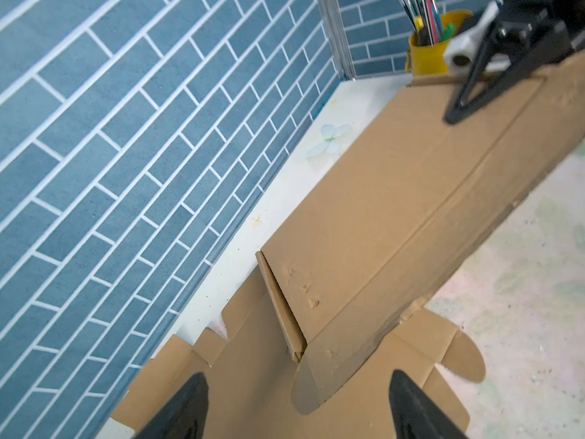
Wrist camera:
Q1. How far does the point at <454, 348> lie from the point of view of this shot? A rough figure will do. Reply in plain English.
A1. From the lens, the point at <454, 348> is about 27 cm away.

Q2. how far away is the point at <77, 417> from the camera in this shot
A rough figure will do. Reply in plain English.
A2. From the viewpoint of this photo, the point at <77, 417> is 44 cm away.

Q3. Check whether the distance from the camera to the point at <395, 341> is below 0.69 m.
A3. yes

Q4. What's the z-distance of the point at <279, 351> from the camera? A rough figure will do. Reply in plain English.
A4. From the lens, the point at <279, 351> is about 37 cm away.

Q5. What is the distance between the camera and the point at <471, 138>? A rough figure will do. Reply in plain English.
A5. The point at <471, 138> sits 21 cm from the camera.

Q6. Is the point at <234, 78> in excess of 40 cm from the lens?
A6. yes

